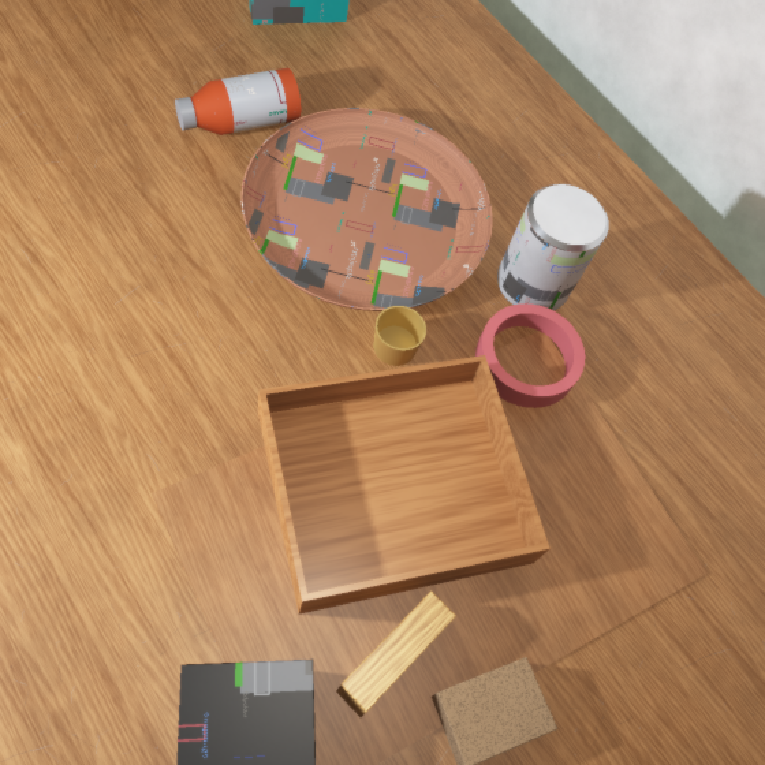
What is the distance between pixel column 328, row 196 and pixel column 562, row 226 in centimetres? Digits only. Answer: 24.1
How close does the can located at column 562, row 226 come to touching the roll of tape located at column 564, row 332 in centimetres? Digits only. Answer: 0.5
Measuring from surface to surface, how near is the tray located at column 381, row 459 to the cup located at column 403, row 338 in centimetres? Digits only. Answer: 2.1
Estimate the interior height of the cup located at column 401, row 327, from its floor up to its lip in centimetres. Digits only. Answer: 2.8
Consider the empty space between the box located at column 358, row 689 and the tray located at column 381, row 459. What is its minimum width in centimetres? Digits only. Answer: 1.1
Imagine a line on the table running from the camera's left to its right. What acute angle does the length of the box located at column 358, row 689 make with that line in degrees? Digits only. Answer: 46
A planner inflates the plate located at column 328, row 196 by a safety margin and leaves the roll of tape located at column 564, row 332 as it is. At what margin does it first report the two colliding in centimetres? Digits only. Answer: 4.3
